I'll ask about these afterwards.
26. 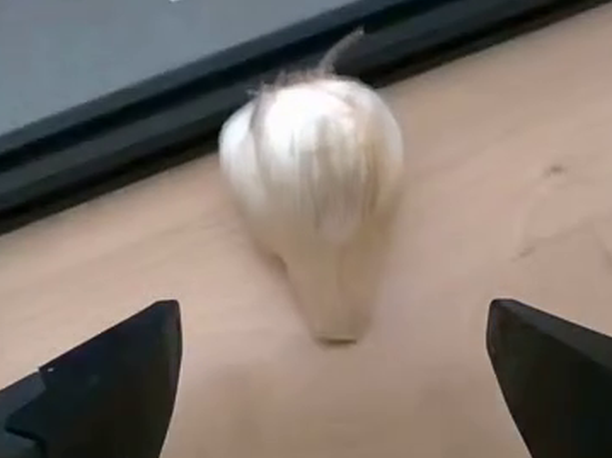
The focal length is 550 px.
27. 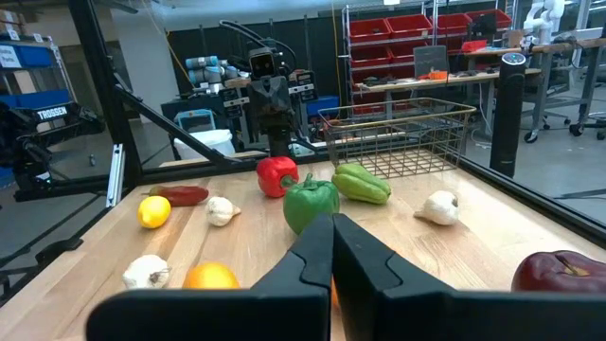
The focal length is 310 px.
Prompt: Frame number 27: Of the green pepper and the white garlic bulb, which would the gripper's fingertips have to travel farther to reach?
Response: white garlic bulb

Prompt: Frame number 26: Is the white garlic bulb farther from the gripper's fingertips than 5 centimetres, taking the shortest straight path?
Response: no

